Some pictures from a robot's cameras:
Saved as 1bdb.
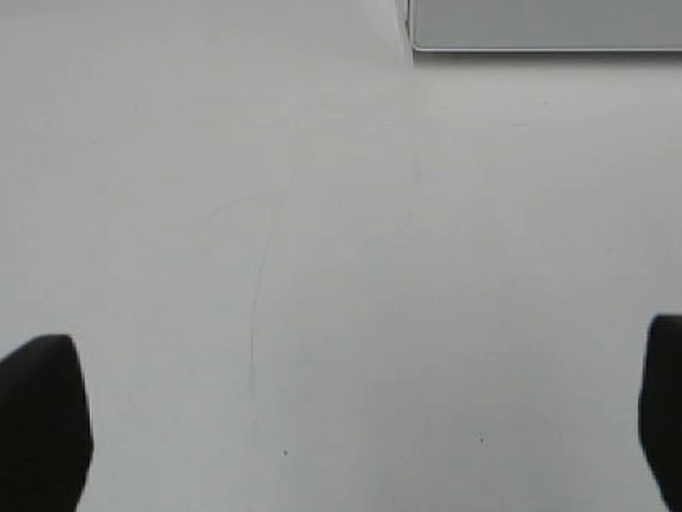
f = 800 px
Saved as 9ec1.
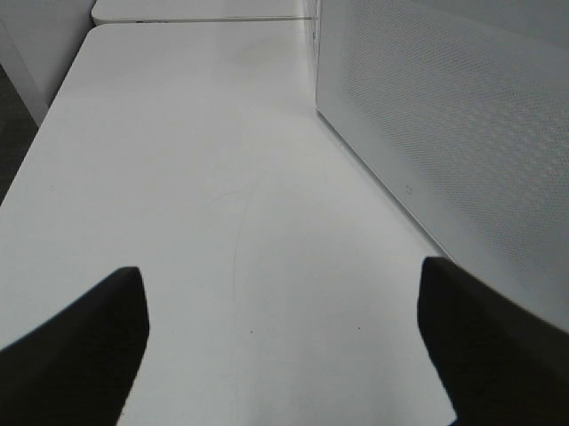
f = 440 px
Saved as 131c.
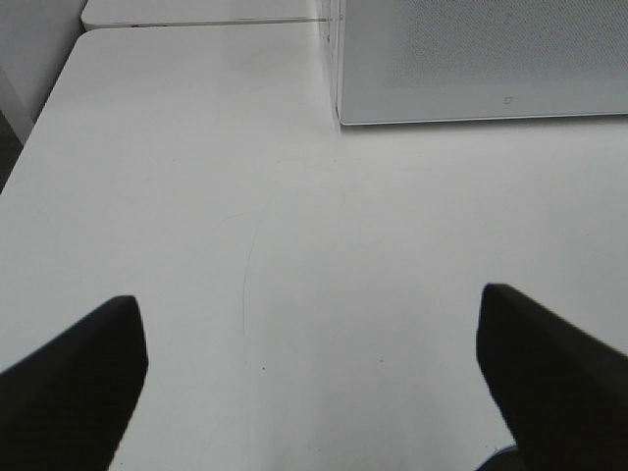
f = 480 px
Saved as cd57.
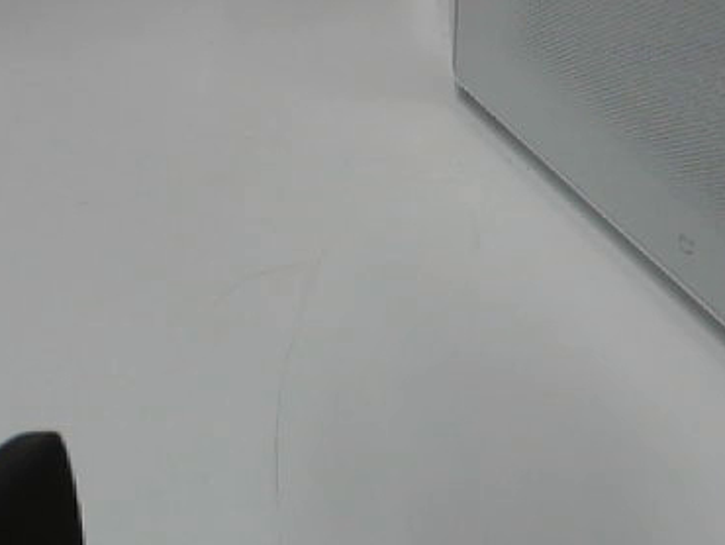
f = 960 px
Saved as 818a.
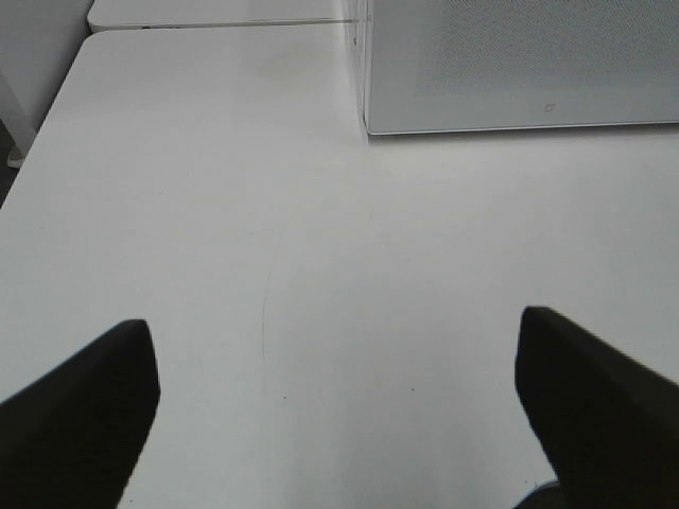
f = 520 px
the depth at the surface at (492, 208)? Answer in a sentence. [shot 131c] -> Seen from the camera, the surface at (492, 208) lies at a depth of 46.0 centimeters.
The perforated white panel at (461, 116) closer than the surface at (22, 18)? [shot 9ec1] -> Yes
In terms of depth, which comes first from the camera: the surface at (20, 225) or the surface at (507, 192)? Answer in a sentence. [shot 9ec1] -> The surface at (20, 225) and the surface at (507, 192) differ in depth, and the closer of them is the surface at (507, 192).
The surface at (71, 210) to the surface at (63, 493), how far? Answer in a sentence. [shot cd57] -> In the real scene, the surface at (71, 210) and the surface at (63, 493) are separated by 40.7 centimeters, point to point.
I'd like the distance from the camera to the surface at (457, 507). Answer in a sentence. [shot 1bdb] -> The estimated depth of the surface at (457, 507) from the camera is 35.5 centimeters.
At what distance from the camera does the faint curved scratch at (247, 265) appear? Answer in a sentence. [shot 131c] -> The range from the camera to the faint curved scratch at (247, 265) is 42.7 centimeters.
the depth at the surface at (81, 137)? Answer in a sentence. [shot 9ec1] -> The camera sees the surface at (81, 137) at a depth of 52.3 centimeters.
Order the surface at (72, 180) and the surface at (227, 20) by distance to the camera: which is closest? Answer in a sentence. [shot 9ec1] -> Between the surface at (72, 180) and the surface at (227, 20), the one that comes first in depth is the surface at (72, 180).
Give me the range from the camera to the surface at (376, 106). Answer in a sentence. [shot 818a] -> Seen from the camera, the surface at (376, 106) lies at a depth of 49.9 centimeters.
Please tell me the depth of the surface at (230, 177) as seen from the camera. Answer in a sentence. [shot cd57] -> Along the camera's viewing axis, the surface at (230, 177) is 51.6 centimeters out.
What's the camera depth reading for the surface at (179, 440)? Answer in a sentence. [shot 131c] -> The picture puts the surface at (179, 440) at a depth of 33.2 centimeters.
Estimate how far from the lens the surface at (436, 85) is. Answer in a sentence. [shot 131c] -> The depth of the surface at (436, 85) is 48.0 centimeters.
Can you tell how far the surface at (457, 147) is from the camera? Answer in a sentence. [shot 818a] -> The surface at (457, 147) sits 53.1 centimeters from the camera.
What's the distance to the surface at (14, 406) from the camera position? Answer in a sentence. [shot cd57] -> Relative to the camera, the surface at (14, 406) sits at a depth of 42.8 centimeters.
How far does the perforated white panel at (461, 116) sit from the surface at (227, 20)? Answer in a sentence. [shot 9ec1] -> The direct distance between the surface at (227, 20) and the perforated white panel at (461, 116) works out to 47.2 centimeters.
